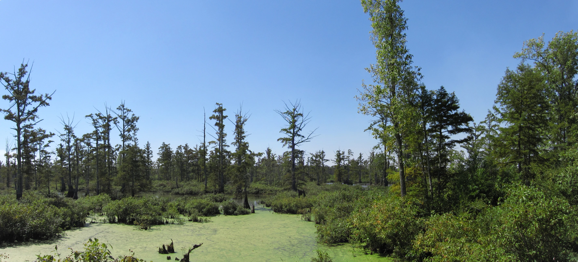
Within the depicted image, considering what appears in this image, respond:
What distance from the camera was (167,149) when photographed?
5769cm

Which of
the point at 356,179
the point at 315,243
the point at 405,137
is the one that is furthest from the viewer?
the point at 356,179

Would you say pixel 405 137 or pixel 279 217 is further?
pixel 279 217

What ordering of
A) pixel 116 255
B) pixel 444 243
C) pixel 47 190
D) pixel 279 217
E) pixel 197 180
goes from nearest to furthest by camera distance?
pixel 444 243 < pixel 116 255 < pixel 279 217 < pixel 47 190 < pixel 197 180

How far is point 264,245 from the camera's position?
10414mm

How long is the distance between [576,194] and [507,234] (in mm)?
6858

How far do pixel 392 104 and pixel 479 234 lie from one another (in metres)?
7.14

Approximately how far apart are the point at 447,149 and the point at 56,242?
70.6ft

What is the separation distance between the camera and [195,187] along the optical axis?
4309 centimetres

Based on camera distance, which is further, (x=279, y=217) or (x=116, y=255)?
(x=279, y=217)

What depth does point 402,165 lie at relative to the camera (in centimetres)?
1273

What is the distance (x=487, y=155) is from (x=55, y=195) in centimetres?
4186

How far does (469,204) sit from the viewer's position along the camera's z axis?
1164cm

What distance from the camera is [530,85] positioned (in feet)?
57.6

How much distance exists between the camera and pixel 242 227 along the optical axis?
1446 cm

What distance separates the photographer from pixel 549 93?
830 inches

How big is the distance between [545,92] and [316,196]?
19845mm

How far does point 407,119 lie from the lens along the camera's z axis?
11969 millimetres

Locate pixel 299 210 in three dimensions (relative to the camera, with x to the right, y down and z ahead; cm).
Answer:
(76, 579, 1980)

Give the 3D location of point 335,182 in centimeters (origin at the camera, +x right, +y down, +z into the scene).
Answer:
(896, 1002, 5259)

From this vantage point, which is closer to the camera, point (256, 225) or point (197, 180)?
point (256, 225)

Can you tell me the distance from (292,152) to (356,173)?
49891mm

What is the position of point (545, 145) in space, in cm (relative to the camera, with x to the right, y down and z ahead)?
(1760, 99, 1855)
